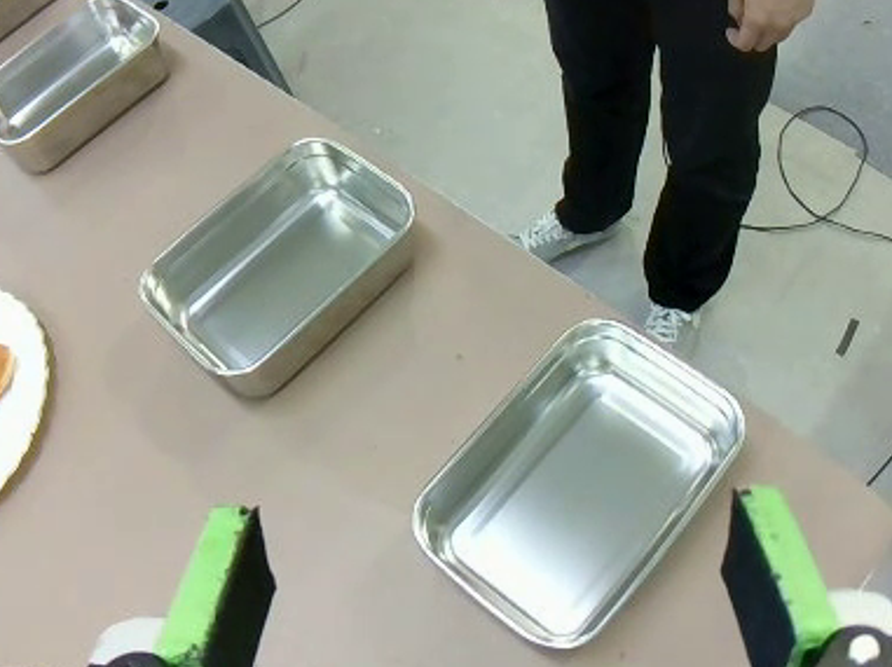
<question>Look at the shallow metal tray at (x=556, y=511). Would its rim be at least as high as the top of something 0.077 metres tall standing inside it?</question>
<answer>No</answer>
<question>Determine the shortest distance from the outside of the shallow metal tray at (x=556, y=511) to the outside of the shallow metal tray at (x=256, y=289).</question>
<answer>Roughly 0.124 metres</answer>
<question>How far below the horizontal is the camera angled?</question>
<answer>Roughly 61°</answer>
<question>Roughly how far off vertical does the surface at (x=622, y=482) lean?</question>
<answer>Roughly 90°</answer>
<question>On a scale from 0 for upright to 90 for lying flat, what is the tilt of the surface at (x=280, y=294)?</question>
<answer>Roughly 89°</answer>
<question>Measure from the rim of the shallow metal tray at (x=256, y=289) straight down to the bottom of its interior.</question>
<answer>Roughly 0.050 metres</answer>
